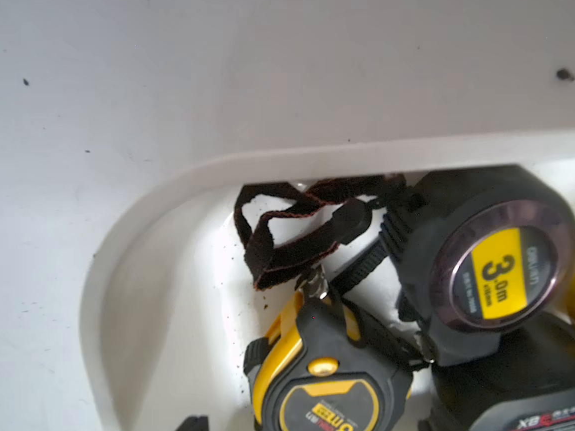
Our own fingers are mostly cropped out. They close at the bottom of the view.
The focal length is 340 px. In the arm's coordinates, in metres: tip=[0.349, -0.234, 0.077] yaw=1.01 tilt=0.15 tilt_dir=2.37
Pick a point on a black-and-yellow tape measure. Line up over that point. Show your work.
Black-and-yellow tape measure: pixel (327, 369)
Spot straight below the gripper: (311, 365)
Offset right in the picture ≈ 0.006 m
Offset up in the picture ≈ -0.002 m
Picture right, in the arm's axes = (cos(yaw), sin(yaw)) = (cos(1.01), sin(1.01)) = (0.532, 0.847)
Picture up, in the arm's axes = (-sin(yaw), cos(yaw)) = (-0.847, 0.532)
Move = offset right · picture right + offset up · picture up = 0.006 · (0.532, 0.847) + (-0.002) · (-0.847, 0.532) = (0.005, 0.004) m
Target = tip + move = (0.349, -0.234) + (0.005, 0.004) = (0.354, -0.230) m
Length of the move = √(0.005² + 0.004²) = 0.006 m
Lined up already (within 0.02 m)? 0.006 < 0.02, so yes
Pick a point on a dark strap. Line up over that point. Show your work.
Dark strap: pixel (277, 265)
Spot straight below the gripper: (311, 365)
Offset right in the picture ≈ -0.012 m
Offset up in the picture ≈ 0.032 m
Picture right, in the arm's axes = (cos(yaw), sin(yaw)) = (cos(1.01), sin(1.01)) = (0.532, 0.847)
Picture up, in the arm's axes = (-sin(yaw), cos(yaw)) = (-0.847, 0.532)
Move = offset right · picture right + offset up · picture up = -0.012 · (0.532, 0.847) + 0.032 · (-0.847, 0.532) = (-0.033, 0.007) m
Target = tip + move = (0.349, -0.234) + (-0.033, 0.007) = (0.316, -0.227) m
Length of the move = √((-0.033)² + 0.007²) = 0.034 m
Lined up already (within 0.02 m)? 0.034 ≥ 0.02, so no
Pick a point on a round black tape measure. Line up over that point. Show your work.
Round black tape measure: pixel (481, 229)
Spot straight below the gripper: (311, 365)
Offset right in the picture ≈ 0.051 m
Offset up in the picture ≈ 0.049 m
Picture right, in the arm's axes = (cos(yaw), sin(yaw)) = (cos(1.01), sin(1.01)) = (0.532, 0.847)
Picture up, in the arm's axes = (-sin(yaw), cos(yaw)) = (-0.847, 0.532)
Move = offset right · picture right + offset up · picture up = 0.051 · (0.532, 0.847) + 0.049 · (-0.847, 0.532) = (-0.014, 0.069) m
Target = tip + move = (0.349, -0.234) + (-0.014, 0.069) = (0.335, -0.165) m
Length of the move = √((-0.014)² + 0.069²) = 0.070 m
Lined up already (within 0.02 m)? 0.070 ≥ 0.02, so no
